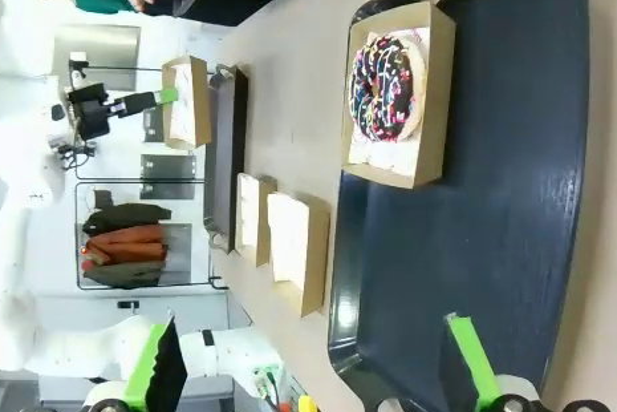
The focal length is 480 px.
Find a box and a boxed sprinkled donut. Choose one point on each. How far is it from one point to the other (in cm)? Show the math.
Box: at (423, 146), depth ~ 35.8 cm
Boxed sprinkled donut: at (400, 47), depth ~ 37.3 cm
Difference in the image plane ~ 8.4 cm
Depth difference = 37.3 - 35.8 = 1.5 cm
Total distance = sqrt(difference in the image plane**2 + depth difference**2) = sqrt(8.4**2 + 1.5**2) = 8.5 cm
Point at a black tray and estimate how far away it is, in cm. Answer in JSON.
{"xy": [474, 245], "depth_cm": 34.5}
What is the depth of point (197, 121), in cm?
72.7
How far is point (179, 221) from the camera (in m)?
4.343
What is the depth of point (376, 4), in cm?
43.3
